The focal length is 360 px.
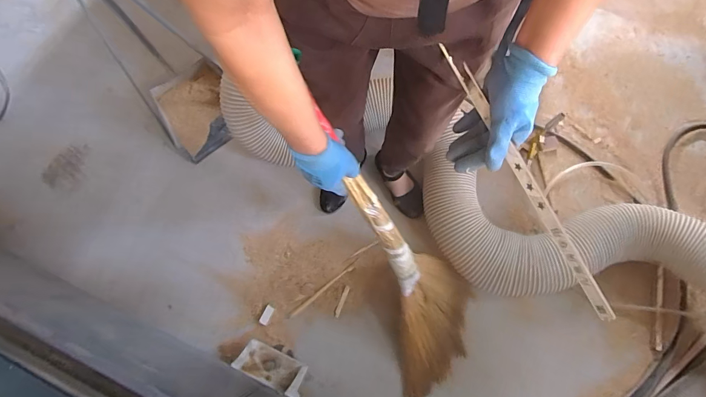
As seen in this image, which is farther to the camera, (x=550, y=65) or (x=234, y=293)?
(x=234, y=293)

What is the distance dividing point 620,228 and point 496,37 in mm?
797

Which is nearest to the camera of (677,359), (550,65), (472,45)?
(550,65)

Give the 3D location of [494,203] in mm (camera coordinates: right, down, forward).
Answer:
(483, 17, 1215)

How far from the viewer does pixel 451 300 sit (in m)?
1.079

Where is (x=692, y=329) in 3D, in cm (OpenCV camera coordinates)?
(100.1, 38.5, 102.4)

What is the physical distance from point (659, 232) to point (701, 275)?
6.39 inches

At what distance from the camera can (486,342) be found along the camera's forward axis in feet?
3.482

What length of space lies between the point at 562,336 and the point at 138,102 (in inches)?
66.53

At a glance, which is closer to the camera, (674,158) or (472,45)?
(472,45)

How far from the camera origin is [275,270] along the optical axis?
117.1cm

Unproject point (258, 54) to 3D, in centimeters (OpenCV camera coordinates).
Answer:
(-9.7, -14.8, 37.5)

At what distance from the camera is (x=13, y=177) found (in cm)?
133.9

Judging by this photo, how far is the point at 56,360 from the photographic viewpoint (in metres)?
0.554

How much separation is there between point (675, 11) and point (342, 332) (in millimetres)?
1850

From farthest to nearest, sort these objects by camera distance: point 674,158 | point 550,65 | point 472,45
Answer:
point 674,158 > point 472,45 > point 550,65

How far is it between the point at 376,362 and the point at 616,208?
0.860 m

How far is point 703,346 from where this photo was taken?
1.004 metres

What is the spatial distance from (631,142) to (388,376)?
1157 millimetres

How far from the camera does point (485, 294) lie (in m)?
1.093

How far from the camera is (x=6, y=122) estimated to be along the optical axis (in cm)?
144.2

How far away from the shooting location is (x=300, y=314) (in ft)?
3.640
